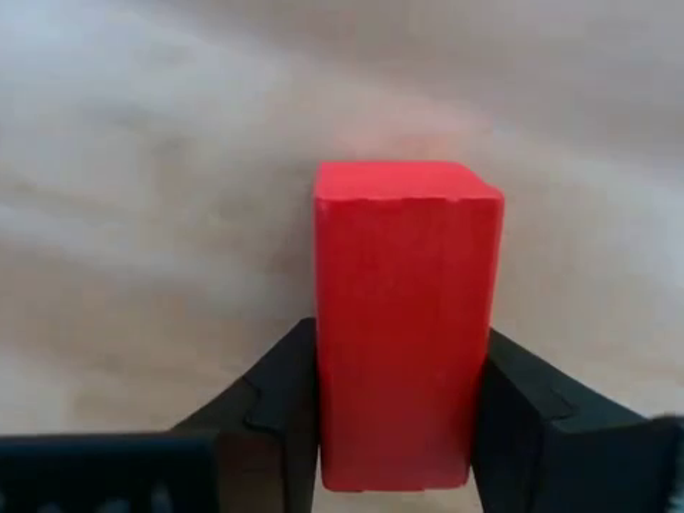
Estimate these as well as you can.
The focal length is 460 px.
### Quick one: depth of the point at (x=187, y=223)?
10.8 centimeters

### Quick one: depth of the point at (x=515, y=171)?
10.0 centimeters

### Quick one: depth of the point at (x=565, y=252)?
10.6 centimeters

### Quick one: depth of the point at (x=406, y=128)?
9.8 centimeters

